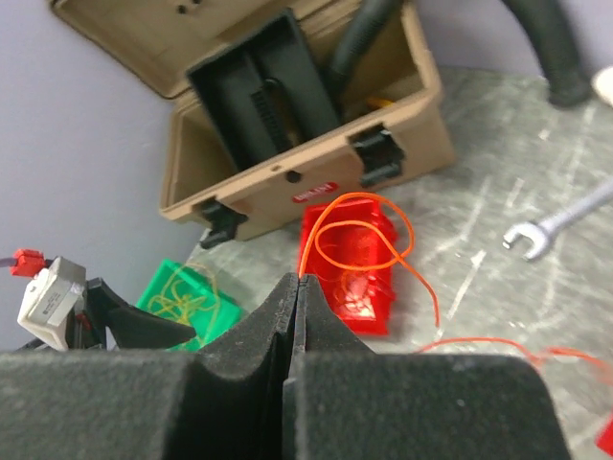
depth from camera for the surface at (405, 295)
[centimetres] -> ~57cm
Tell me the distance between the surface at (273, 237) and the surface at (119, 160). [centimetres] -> ~30cm
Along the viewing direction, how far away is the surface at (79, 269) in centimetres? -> ~34cm
